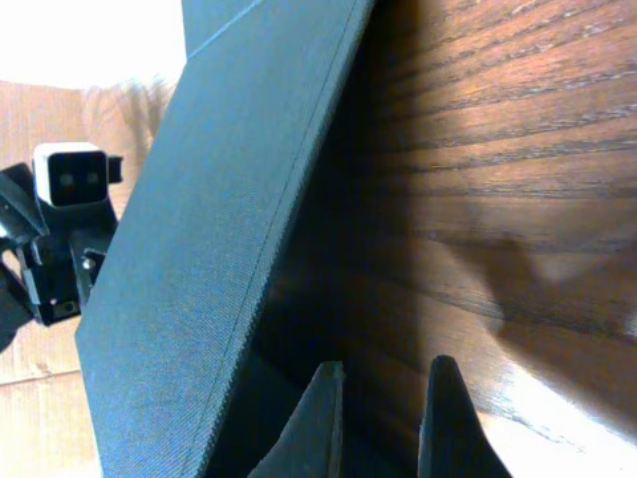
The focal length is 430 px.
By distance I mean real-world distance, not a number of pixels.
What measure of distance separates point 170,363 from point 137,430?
0.074 feet

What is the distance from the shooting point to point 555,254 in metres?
0.088

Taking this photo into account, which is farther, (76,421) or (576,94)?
(76,421)

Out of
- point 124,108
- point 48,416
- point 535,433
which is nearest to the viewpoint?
point 535,433

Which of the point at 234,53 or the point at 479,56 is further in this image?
the point at 234,53

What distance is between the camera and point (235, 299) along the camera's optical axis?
102 mm

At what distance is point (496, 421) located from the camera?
4.20 inches

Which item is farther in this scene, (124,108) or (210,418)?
(124,108)

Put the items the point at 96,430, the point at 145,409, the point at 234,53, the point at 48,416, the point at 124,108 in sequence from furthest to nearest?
1. the point at 48,416
2. the point at 124,108
3. the point at 234,53
4. the point at 96,430
5. the point at 145,409

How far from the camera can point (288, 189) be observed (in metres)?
0.100

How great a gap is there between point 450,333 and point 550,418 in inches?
1.23

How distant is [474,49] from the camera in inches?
3.89

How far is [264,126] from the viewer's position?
124 millimetres

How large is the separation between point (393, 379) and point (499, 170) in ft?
0.254

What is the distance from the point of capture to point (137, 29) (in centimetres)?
39.3

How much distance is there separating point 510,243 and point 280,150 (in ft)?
0.198

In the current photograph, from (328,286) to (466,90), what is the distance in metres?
0.091

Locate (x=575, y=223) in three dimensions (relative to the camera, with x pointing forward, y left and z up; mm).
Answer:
(84, -52, 3)

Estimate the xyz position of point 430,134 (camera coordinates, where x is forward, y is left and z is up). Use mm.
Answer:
(114, -30, 28)

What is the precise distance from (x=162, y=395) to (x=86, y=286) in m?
0.235

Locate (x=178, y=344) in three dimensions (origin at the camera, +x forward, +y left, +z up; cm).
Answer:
(12.0, 3.8, -2.9)

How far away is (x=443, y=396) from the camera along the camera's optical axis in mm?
74

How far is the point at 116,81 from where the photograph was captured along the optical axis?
20.50 inches
